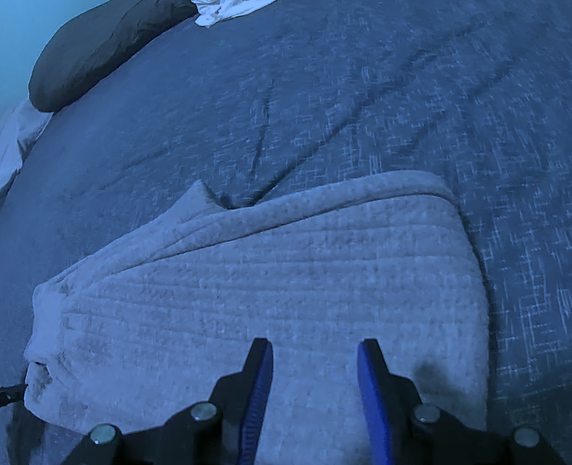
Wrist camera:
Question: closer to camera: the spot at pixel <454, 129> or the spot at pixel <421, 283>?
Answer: the spot at pixel <421, 283>

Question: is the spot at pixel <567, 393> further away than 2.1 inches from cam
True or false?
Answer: true

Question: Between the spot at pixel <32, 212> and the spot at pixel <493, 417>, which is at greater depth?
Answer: the spot at pixel <32, 212>

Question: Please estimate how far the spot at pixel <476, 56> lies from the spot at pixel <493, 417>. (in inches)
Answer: 13.5 inches

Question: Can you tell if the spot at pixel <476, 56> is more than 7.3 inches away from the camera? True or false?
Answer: true

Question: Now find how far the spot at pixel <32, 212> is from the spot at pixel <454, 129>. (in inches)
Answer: 33.4 inches

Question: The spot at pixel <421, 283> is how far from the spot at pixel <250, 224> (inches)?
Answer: 4.6 inches

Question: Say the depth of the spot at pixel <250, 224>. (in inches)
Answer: 8.8 inches

